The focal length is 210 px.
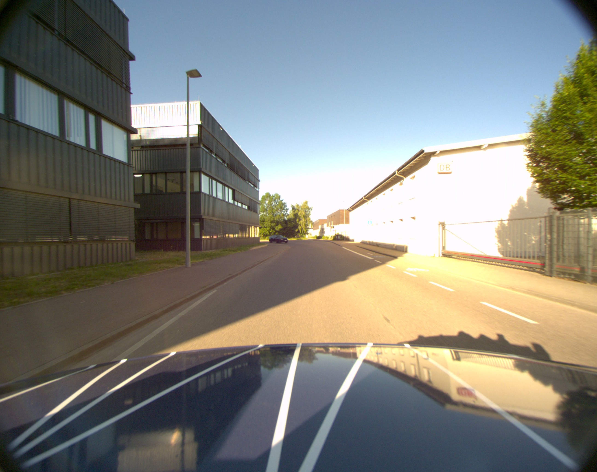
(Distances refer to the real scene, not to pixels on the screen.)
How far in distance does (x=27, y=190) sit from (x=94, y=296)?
4.07 m

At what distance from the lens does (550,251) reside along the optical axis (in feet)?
22.0

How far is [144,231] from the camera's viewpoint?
16.3 m

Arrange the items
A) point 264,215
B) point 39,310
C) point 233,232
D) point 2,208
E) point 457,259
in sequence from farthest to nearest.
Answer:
1. point 264,215
2. point 233,232
3. point 457,259
4. point 2,208
5. point 39,310

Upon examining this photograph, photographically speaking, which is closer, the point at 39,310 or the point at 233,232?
the point at 39,310

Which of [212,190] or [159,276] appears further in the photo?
[212,190]

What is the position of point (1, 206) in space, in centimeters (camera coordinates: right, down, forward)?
(-814, -87, 573)

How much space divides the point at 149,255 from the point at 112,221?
5565 millimetres

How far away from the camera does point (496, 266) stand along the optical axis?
9.69m

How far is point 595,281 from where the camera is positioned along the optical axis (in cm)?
572

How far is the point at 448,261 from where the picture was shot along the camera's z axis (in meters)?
11.5

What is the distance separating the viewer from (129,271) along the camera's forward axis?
814 centimetres

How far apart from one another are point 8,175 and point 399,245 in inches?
832

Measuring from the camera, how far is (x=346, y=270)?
9784mm

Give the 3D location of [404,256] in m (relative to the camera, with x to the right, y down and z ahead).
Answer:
(7.31, 1.28, 14.58)

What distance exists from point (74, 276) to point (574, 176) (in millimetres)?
15153

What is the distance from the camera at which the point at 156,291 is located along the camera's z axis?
20.4 ft

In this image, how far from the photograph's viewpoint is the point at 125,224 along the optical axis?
9.40 m

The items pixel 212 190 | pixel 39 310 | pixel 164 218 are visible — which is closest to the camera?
pixel 39 310

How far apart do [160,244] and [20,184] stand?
10511mm

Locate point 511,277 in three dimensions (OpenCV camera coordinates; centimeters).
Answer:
(751, 139, 742)

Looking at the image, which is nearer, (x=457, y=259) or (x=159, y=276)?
(x=159, y=276)

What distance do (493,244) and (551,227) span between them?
7208 mm
